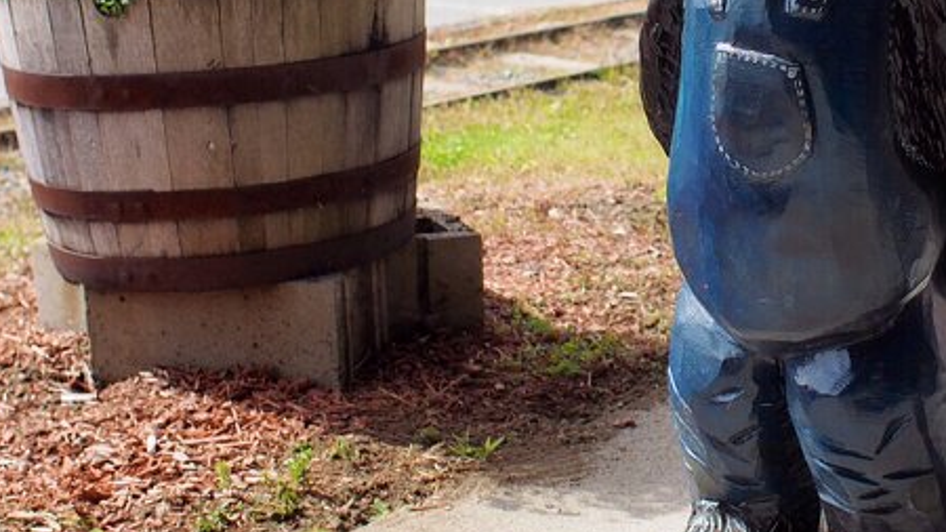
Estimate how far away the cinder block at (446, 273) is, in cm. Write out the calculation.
Edges: (448, 214), (451, 335)
Actual size: about 27.5 cm
Size in the image = sqrt((451 - 448)^2 + (335 - 214)^2) = 121 px
Focal length: about 2140 px
Depth = focal length * actual size / size in the image = 2140 * 27.5 / 121 = 486.4 cm
